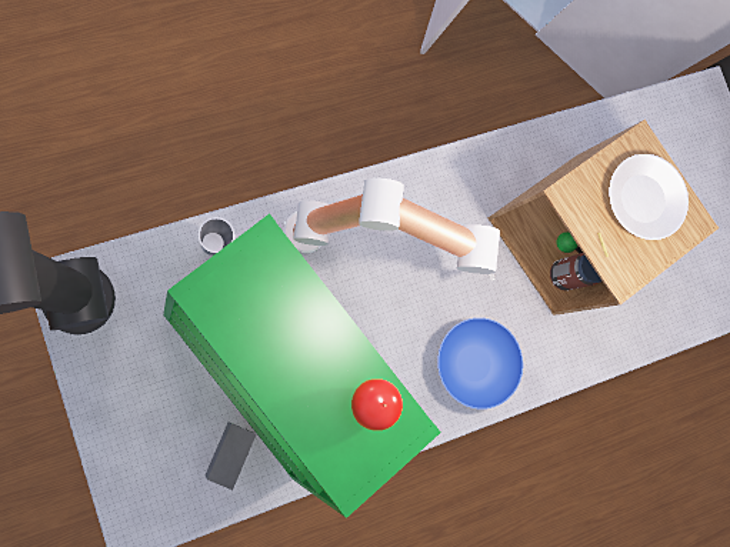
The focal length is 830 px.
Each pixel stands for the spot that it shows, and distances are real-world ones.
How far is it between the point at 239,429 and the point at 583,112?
1.023m

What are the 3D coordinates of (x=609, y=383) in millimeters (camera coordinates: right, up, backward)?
(728, -328, -2525)

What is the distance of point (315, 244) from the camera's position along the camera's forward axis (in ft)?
5.179

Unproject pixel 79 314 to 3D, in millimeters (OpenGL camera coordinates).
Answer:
(-484, -70, -1393)

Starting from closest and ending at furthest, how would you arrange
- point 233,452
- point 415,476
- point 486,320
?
point 233,452, point 486,320, point 415,476

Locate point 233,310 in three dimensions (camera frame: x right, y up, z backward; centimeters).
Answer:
(-18.4, -5.2, -116.3)

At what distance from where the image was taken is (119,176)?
2.241m

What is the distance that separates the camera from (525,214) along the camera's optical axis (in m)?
1.790

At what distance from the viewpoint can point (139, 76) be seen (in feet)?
7.507

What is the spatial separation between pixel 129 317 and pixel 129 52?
3.382 feet

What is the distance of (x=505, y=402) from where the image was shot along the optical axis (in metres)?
1.734

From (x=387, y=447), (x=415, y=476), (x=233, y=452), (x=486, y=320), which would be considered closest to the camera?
(x=387, y=447)

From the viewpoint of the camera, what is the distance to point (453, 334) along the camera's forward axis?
170.2 centimetres

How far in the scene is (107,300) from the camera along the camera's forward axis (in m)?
1.528

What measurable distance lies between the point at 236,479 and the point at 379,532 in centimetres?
89.9

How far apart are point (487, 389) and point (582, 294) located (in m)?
0.283

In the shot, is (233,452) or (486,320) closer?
(233,452)

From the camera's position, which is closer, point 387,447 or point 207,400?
point 387,447

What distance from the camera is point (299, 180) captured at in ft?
7.760

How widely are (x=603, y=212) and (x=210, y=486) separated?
2.928ft

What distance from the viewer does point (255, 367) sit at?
3.807 feet

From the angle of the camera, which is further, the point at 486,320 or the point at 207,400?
the point at 486,320

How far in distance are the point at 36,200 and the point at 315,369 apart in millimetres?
1324
